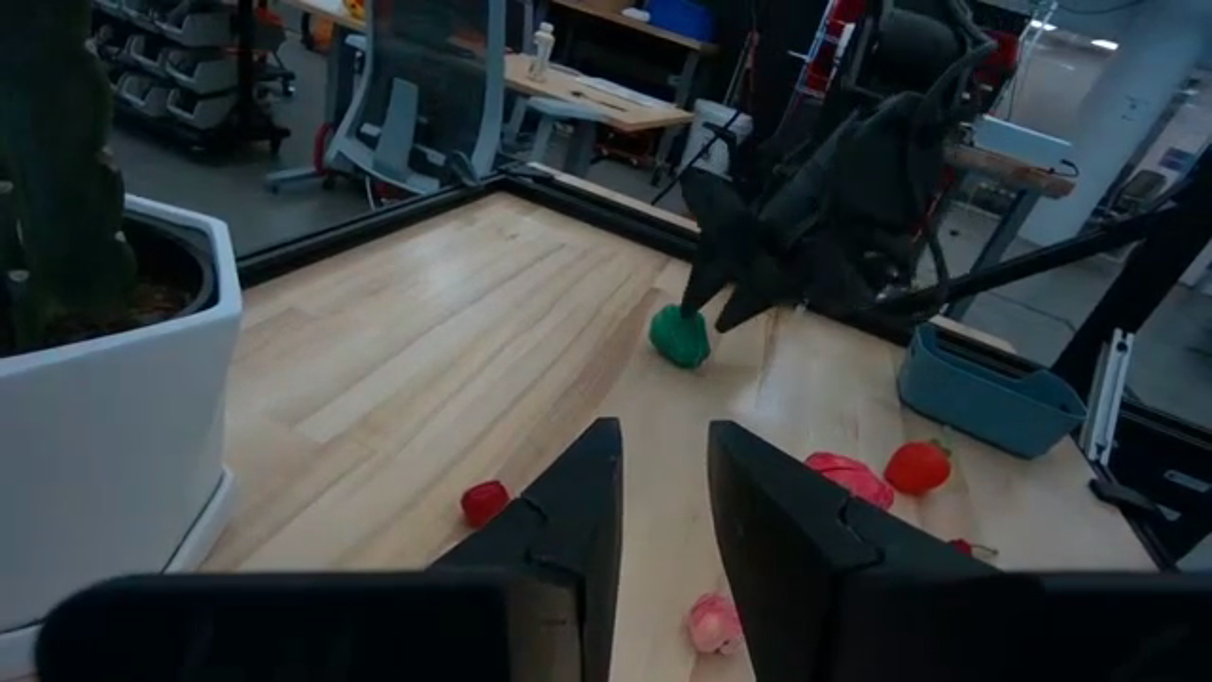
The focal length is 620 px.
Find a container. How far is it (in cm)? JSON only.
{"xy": [1015, 413], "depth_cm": 56.3}
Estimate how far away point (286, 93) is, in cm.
330.8
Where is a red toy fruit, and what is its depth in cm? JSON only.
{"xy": [919, 465], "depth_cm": 46.5}
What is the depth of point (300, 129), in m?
3.315
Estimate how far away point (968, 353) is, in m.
0.731
